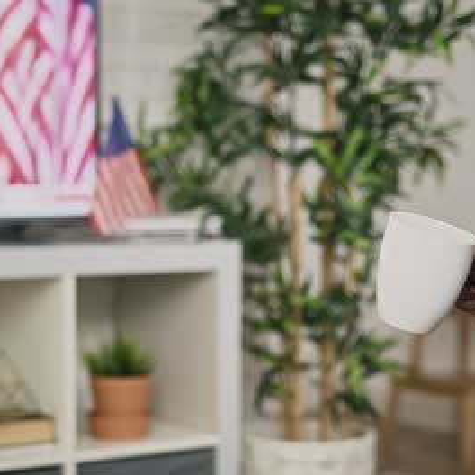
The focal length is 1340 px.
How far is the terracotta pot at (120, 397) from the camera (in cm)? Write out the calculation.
Endpoints: (92, 394), (150, 393)
Actual size ≈ 12.4 cm
Apparent size = √((150 - 92)² + (394 - 393)²) = 58 px
Distance = focal length × actual size / apparent size = 1340 × 12.4 / 58 = 286.5 cm
